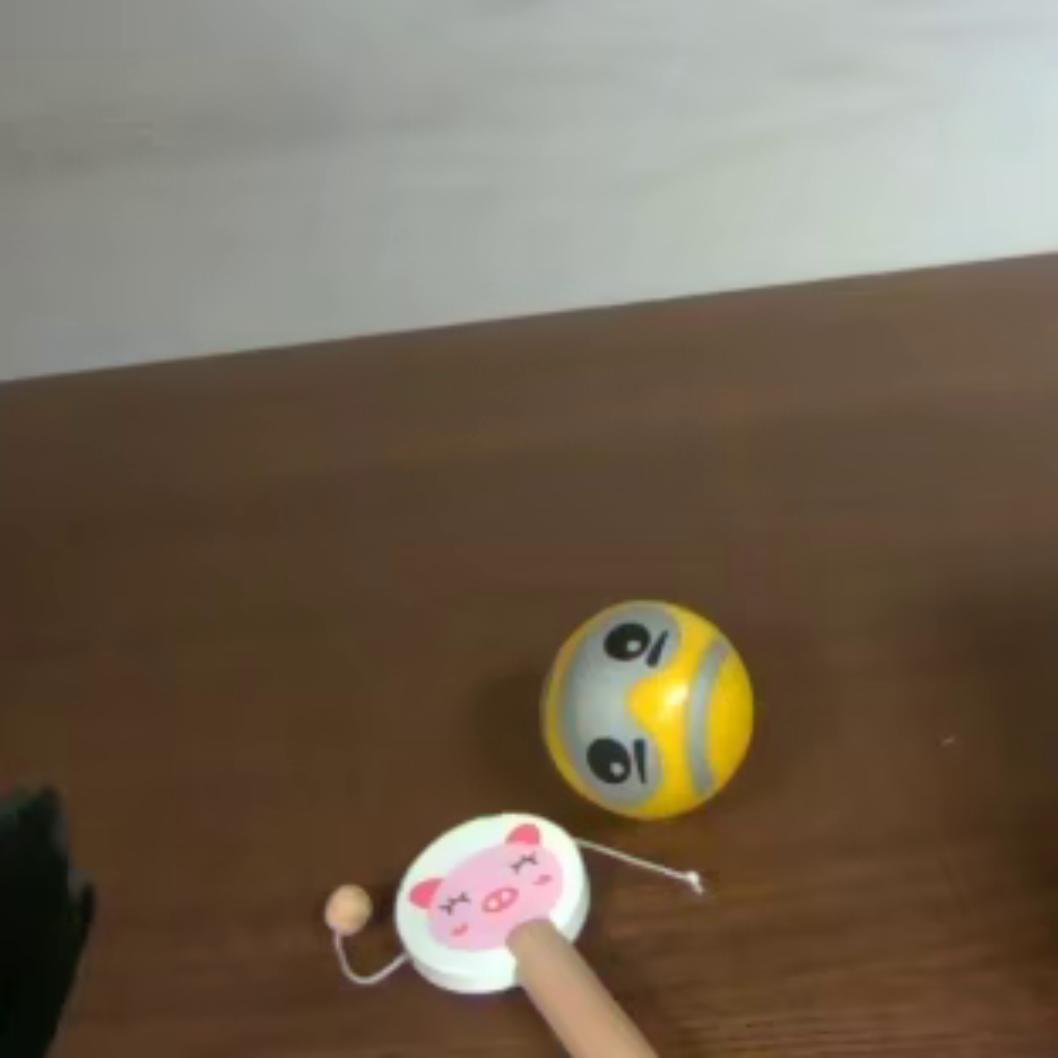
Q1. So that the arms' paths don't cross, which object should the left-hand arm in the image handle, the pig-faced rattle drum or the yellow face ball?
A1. The pig-faced rattle drum

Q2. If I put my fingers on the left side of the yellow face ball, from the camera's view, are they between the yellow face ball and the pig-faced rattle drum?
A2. Yes

